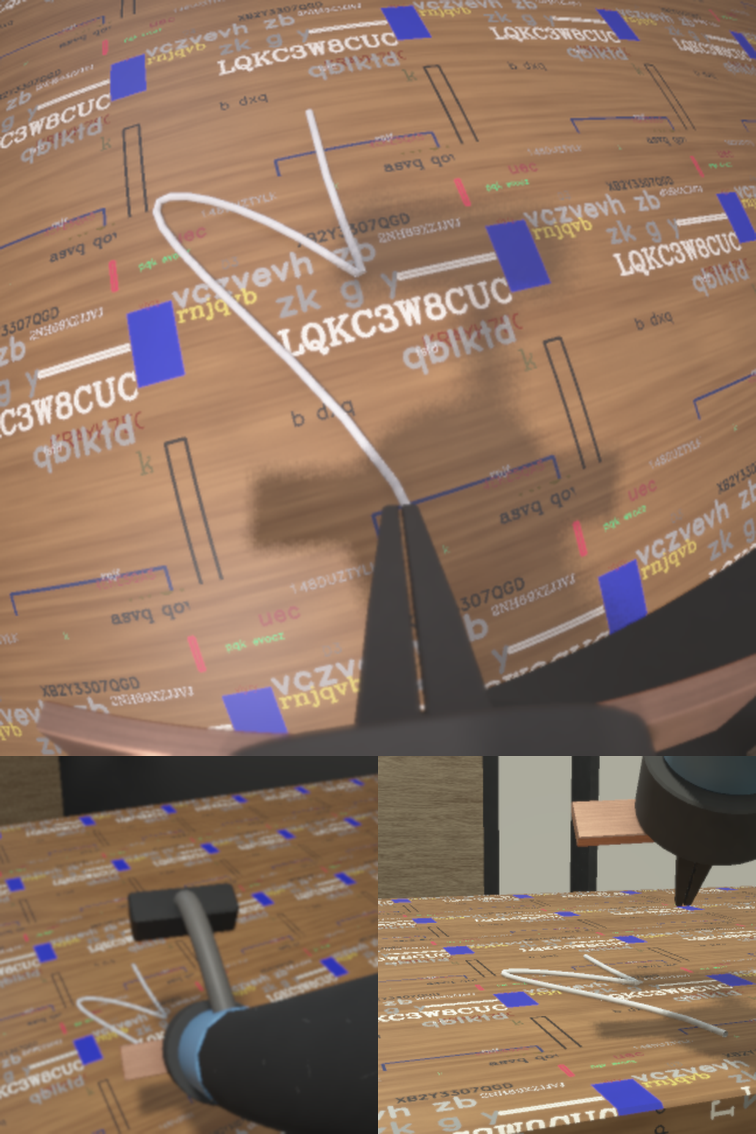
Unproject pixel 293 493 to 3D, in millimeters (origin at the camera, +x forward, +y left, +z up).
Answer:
(181, 31, -42)

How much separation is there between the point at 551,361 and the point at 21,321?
8.99 inches

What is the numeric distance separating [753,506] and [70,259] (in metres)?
0.34

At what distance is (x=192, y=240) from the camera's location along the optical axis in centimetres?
19.8

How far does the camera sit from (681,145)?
9.47 inches

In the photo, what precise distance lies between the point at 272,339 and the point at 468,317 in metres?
0.08

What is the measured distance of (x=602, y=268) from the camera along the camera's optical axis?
214 mm

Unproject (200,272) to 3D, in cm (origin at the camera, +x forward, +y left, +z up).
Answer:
(19.1, 7.0, 4.2)

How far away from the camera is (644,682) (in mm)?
833

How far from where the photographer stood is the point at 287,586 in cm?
17.3

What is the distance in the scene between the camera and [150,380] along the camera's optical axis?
0.18 meters

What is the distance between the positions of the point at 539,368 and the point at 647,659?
1.01 meters

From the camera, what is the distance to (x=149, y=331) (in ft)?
0.62

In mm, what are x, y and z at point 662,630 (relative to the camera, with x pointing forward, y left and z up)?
(861, -601, -527)

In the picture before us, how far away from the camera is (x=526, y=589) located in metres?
0.18

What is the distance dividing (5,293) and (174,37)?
6.57 inches

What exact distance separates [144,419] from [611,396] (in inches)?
7.51

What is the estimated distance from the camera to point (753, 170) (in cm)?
24.6
